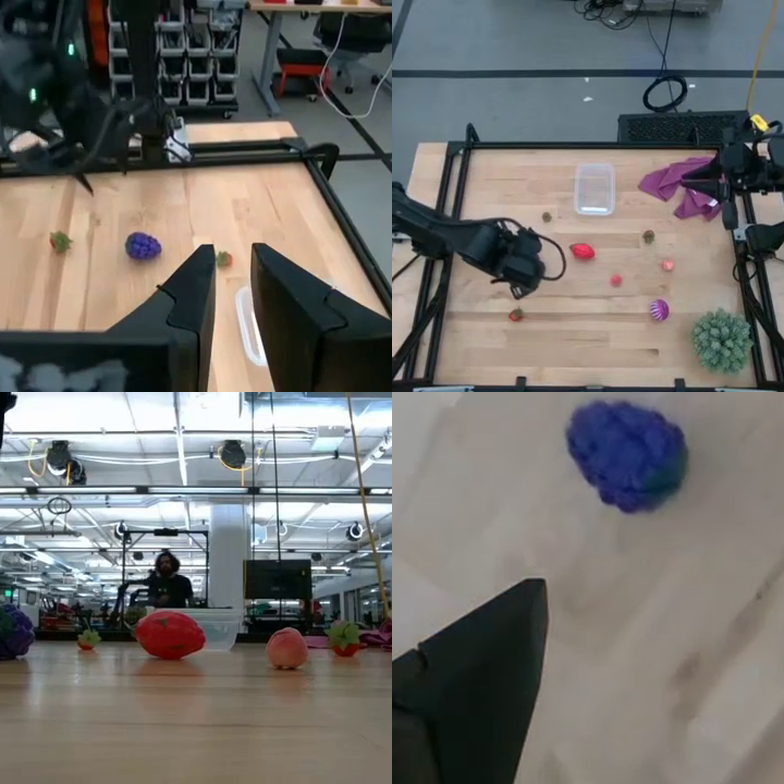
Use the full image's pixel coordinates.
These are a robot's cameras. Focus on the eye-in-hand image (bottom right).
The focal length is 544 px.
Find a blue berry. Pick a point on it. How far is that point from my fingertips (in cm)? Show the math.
Where the fingertips would meet: pixel (683, 608), depth ≈ 11.0 cm
Blue berry: pixel (625, 456), depth ≈ 23.9 cm
Forward = object depth - fingertip depth = 23.9 - 11.0 = 12.9 cm
Right of the fingertips ≈ -1.3 cm
Down from the fingertips ≈ -4.4 cm
Straight-line distance = √(forward² + right² + down²) = √(12.9² + (-1.3)² + (-4.4)²) = 13.7 cm
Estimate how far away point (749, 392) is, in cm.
26.8
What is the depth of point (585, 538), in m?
0.292
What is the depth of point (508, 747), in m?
0.082
